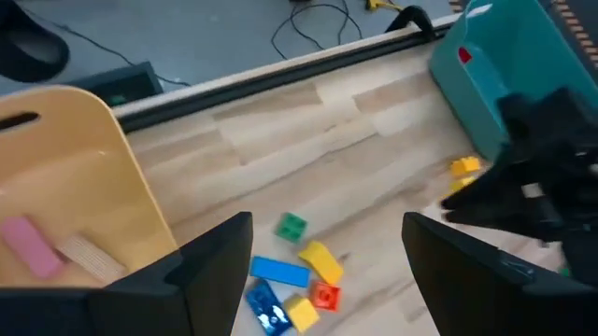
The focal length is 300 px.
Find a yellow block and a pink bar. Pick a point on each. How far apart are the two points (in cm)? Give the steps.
Yellow block: pixel (316, 255), depth ≈ 40.2 cm
Pink bar: pixel (21, 236), depth ≈ 33.0 cm
Gap across the image ≈ 33.0 cm
Depth gap = 40.2 − 33.0 = 7.2 cm
Distance = √(gap across the image² + depth gap²) = √(33.0² + 7.2²) = 33.8 cm
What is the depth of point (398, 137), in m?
0.52
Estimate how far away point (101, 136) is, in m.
0.35
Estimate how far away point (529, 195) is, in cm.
23.5
